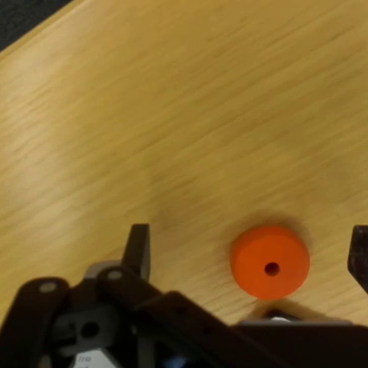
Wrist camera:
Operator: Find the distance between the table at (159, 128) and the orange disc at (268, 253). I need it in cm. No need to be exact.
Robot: 8
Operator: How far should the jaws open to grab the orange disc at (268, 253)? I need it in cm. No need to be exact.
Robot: 4
